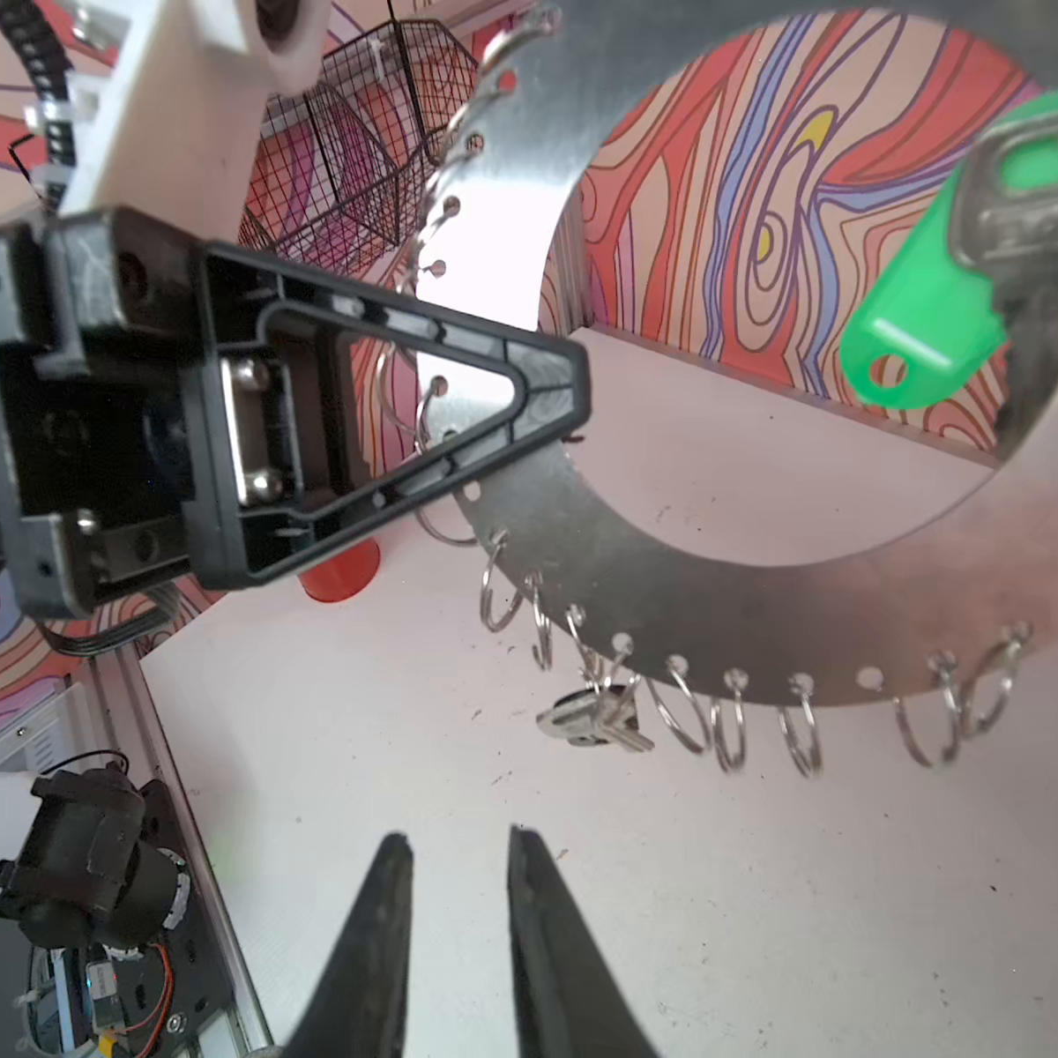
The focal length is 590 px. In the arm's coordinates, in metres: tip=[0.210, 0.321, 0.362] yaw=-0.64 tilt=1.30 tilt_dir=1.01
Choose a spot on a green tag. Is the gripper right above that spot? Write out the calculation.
Green tag: at (924, 319)
Where the gripper would land: below the image
Offset right in the image: about 0.094 m
Offset up in the image: about 0.060 m
Image right, in the arm's axes = (cos(yaw), sin(yaw)) = (cos(-0.64), sin(-0.64)) = (0.802, -0.597)
Image up, in the arm's axes = (-sin(yaw), cos(yaw)) = (0.597, 0.802)
Move = offset right * image right + offset up * image up = 0.094 * (0.802, -0.597) + 0.060 * (0.597, 0.802) = (0.111, -0.008) m
Target = tip + move = (0.210, 0.321) + (0.111, -0.008) = (0.321, 0.313) m
Distance to move = sqrt(0.111^2 + (-0.008)^2) = 0.111 m
Lined up (within 0.02 m)? 0.111 >= 0.02, so no
